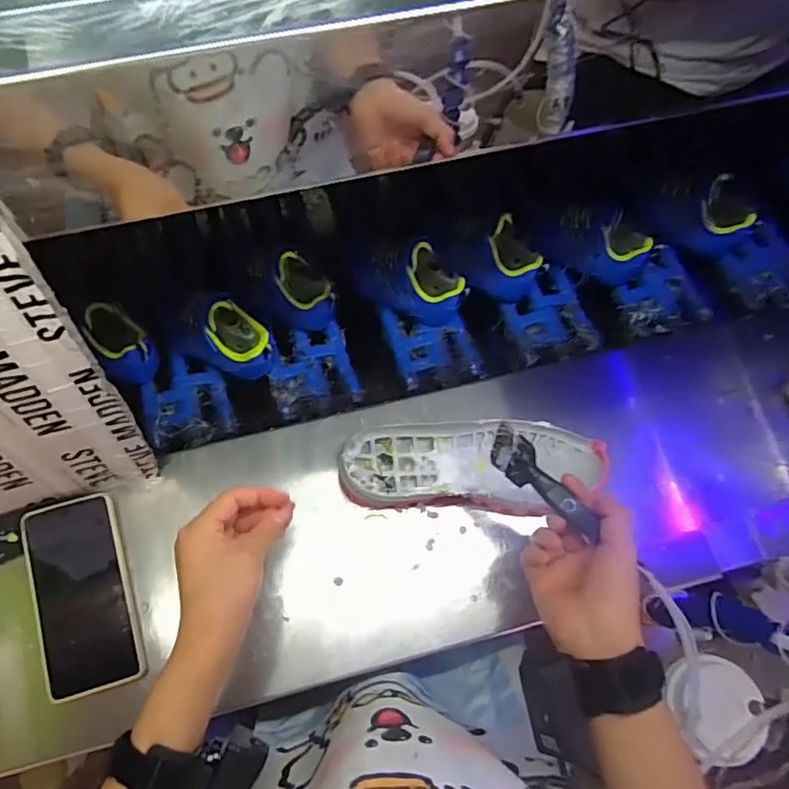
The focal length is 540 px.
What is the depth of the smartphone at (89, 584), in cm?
47.5
